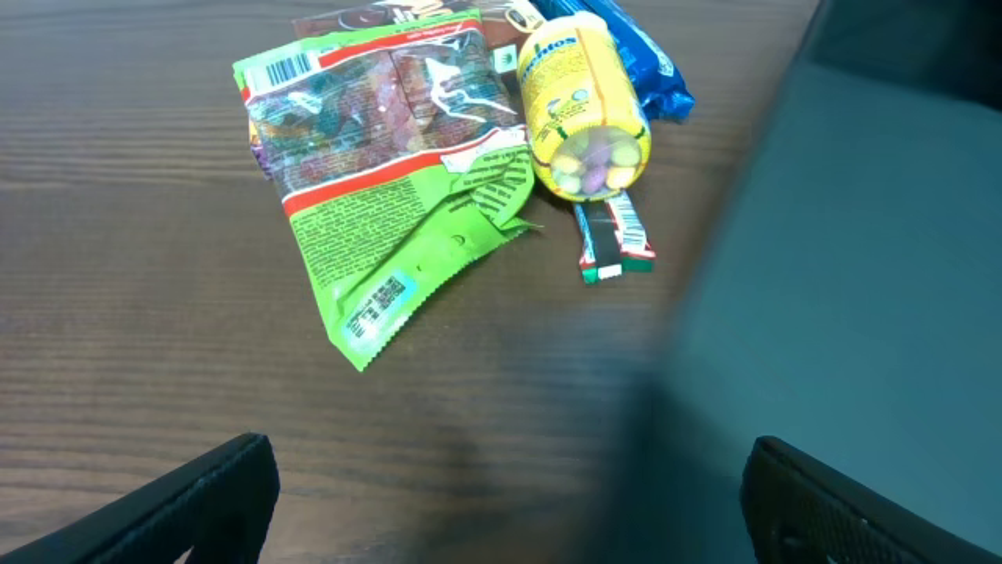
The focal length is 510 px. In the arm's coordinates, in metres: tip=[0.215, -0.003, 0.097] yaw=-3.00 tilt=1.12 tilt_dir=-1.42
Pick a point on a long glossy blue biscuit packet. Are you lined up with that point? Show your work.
Long glossy blue biscuit packet: pixel (655, 77)
Where the gripper would land if it went straight down: below the picture
Offset right in the picture ~ 0.091 m
Offset up in the picture ~ 0.256 m
Picture right, in the arm's axes = (cos(yaw), sin(yaw)) = (cos(-3.00), sin(-3.00)) = (-0.990, -0.141)
Picture up, in the arm's axes = (-sin(yaw), cos(yaw)) = (0.141, -0.990)
Move = offset right * picture right + offset up * picture up = 0.091 * (-0.990, -0.141) + 0.256 * (0.141, -0.990) = (-0.054, -0.266) m
Target = tip + move = (0.215, -0.003) + (-0.054, -0.266) = (0.161, -0.269) m
Length of the move = sqrt((-0.054)**2 + (-0.266)**2) = 0.271 m
Lined up (within 0.02 m)? 0.271 >= 0.02, so no
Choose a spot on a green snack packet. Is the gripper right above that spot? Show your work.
Green snack packet: pixel (384, 118)
Where the gripper would land if it went straight down: below the picture
Offset right in the picture ~ -0.062 m
Offset up in the picture ~ 0.192 m
Picture right, in the arm's axes = (cos(yaw), sin(yaw)) = (cos(-3.00), sin(-3.00)) = (-0.990, -0.141)
Picture up, in the arm's axes = (-sin(yaw), cos(yaw)) = (0.141, -0.990)
Move = offset right * picture right + offset up * picture up = -0.062 * (-0.990, -0.141) + 0.192 * (0.141, -0.990) = (0.088, -0.181) m
Target = tip + move = (0.215, -0.003) + (0.088, -0.181) = (0.303, -0.184) m
Length of the move = sqrt(0.088**2 + (-0.181)**2) = 0.201 m
Lined up (within 0.02 m)? 0.201 >= 0.02, so no
